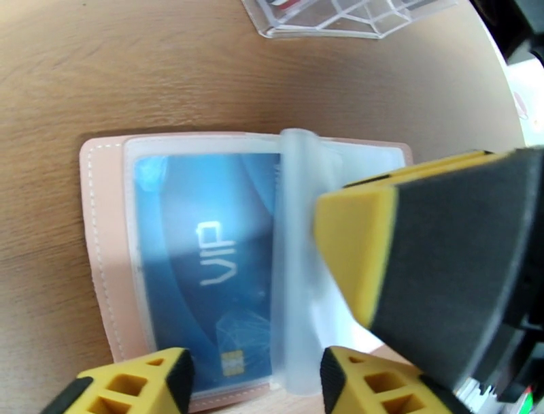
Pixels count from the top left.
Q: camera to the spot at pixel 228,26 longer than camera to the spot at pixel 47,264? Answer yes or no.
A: Yes.
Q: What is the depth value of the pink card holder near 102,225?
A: 3.2 inches.
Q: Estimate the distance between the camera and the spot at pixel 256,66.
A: 4.3 inches.
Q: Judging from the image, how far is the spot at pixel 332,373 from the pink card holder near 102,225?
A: 3.4 inches.
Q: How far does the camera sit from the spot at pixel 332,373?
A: 3.0 inches.
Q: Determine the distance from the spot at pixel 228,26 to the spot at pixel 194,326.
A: 4.8 inches.
